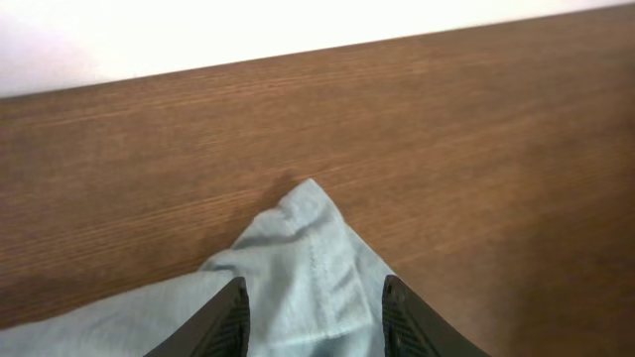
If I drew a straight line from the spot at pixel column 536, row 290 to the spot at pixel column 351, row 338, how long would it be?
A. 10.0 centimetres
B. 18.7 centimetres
A
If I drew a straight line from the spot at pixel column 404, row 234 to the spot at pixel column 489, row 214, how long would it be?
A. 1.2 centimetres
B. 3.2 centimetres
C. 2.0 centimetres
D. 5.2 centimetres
D
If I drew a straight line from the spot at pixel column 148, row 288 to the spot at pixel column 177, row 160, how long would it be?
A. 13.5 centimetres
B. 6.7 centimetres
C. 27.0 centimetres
B
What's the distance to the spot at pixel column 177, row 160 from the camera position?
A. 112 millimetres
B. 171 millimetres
B
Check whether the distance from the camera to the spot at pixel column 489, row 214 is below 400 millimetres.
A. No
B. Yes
B
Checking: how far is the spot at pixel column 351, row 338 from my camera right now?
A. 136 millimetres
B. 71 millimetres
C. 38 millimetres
A
